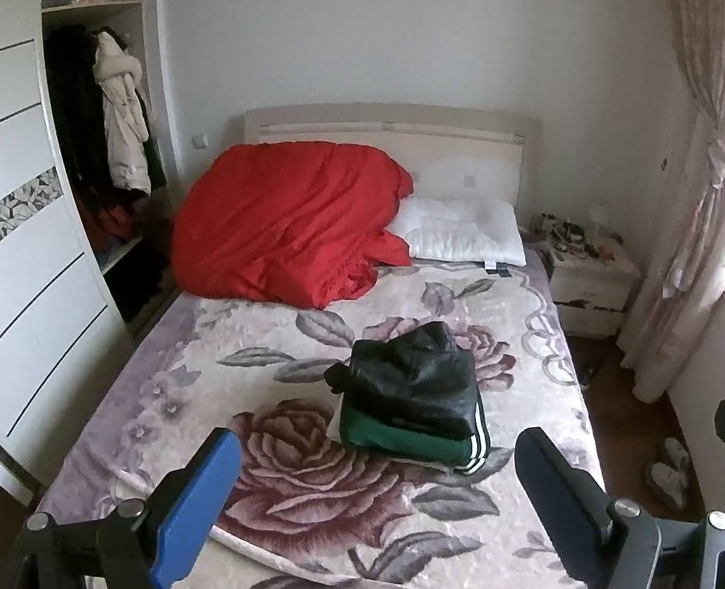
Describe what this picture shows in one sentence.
A bedroom with a floral-covered bed holding a bunched red blanket, a white pillow and a pile of folded dark clothes, seen between two gripper jaws.
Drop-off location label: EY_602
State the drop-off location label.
EY_602
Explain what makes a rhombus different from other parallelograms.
A rhombus is a parallelogram whose four sides are all equal in length.
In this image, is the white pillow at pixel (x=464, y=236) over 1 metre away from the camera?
yep
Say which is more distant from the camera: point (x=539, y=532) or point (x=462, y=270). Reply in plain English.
Point (x=462, y=270) sits farther back.
